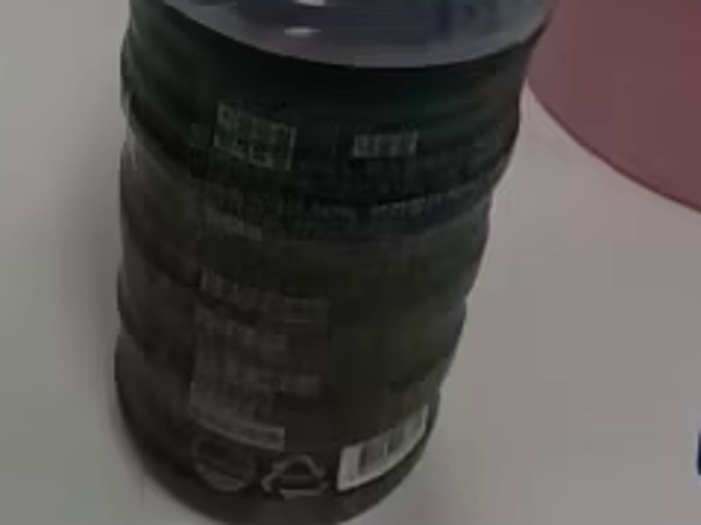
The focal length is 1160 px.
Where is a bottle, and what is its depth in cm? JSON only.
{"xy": [329, 13], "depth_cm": 15.7}
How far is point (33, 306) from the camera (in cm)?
27.4
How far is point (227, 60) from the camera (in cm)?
16.3
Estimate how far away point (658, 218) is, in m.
0.330
